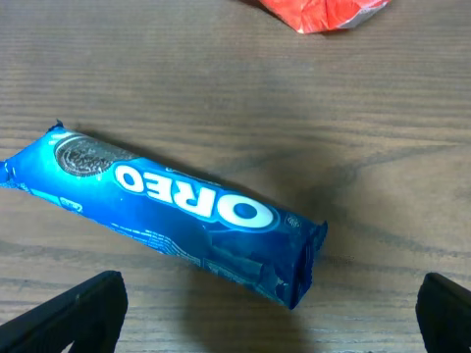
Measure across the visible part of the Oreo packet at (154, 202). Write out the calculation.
Physical size ~ 16.9 cm
Edge pixels: (24, 149), (311, 268)
Size in the image = sqrt((311 - 24)**2 + (268 - 149)**2) = 311 px
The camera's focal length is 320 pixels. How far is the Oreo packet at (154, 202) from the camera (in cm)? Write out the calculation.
Distance from the camera = focal length * physical size / size in the image = 320 * 16.9 / 311 = 17.4 cm
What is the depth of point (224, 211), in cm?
16.2
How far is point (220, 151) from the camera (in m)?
0.217
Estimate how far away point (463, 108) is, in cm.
22.5
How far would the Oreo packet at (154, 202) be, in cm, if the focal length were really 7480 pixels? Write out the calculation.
Distance from the camera = focal length * physical size / size in the image = 7480 * 16.9 / 311 = 406.5 cm
